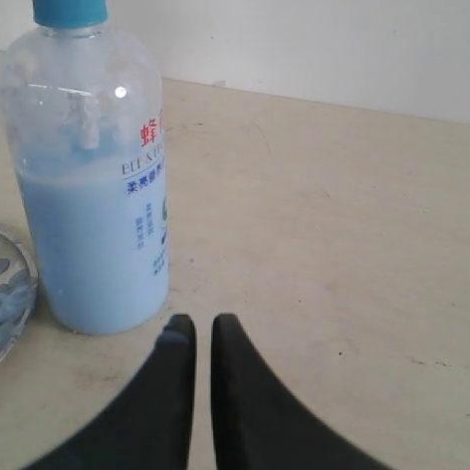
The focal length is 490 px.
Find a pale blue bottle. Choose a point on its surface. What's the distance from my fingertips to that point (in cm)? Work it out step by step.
Where the fingertips would meet: pixel (207, 348), depth ≈ 12.0 cm
Pale blue bottle: pixel (82, 84), depth ≈ 23.3 cm
Forward = object depth - fingertip depth = 23.3 - 12.0 = 11.3 cm
Right of the fingertips ≈ -6.0 cm
Down from the fingertips ≈ -9.5 cm
Distance = √(forward² + right² + down²) = √(11.3² + (-6.0)² + (-9.5)²) = 15.9 cm
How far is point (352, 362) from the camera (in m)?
0.30
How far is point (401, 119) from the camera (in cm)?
57.6
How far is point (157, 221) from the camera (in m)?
0.29
